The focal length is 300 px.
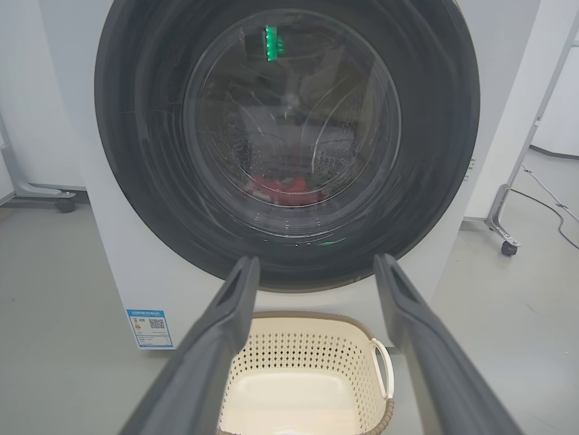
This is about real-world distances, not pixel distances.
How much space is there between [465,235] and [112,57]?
1.227 metres

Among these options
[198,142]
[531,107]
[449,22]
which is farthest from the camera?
[531,107]

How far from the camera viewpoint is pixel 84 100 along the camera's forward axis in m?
0.389

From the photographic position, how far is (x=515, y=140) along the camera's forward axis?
98.2 centimetres

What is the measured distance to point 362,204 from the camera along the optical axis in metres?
0.454

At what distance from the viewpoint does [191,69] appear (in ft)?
1.302

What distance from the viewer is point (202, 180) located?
465mm

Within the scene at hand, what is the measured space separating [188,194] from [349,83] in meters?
0.289

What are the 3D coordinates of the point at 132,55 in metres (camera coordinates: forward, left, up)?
(0.351, 0.179, 0.185)

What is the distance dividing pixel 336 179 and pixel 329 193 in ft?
0.081

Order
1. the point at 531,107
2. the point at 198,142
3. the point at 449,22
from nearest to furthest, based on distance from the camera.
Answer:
the point at 449,22 < the point at 198,142 < the point at 531,107

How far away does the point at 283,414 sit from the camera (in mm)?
499

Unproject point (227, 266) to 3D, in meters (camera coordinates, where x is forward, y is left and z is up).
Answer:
(0.476, 0.099, -0.079)

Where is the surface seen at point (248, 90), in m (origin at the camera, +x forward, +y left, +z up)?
(0.443, 0.059, 0.185)

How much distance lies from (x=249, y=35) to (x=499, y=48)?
31.5 centimetres

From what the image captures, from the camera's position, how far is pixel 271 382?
54.6cm

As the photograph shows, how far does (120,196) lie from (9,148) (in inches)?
34.70

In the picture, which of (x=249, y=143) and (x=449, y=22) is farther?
(x=249, y=143)

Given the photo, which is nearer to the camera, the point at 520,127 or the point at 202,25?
the point at 202,25

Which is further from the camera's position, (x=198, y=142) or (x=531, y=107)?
(x=531, y=107)

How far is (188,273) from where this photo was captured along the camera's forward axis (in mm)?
528

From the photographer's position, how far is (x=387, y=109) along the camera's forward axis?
40.9 cm

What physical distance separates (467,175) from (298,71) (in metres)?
0.295
